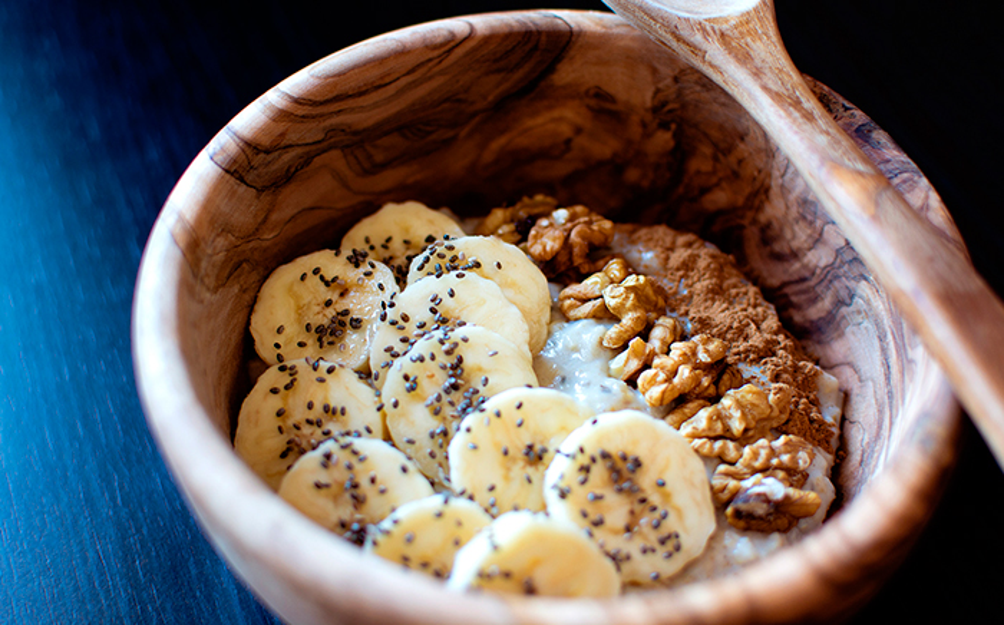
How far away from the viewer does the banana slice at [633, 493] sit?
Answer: Approximately 173 mm
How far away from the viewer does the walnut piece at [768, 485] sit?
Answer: Approximately 179 mm
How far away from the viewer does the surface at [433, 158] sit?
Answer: Approximately 229 mm
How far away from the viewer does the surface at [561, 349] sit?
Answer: Approximately 208 mm
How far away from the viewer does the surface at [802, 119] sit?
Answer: Approximately 184 mm
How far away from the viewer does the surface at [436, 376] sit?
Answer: Approximately 188 mm
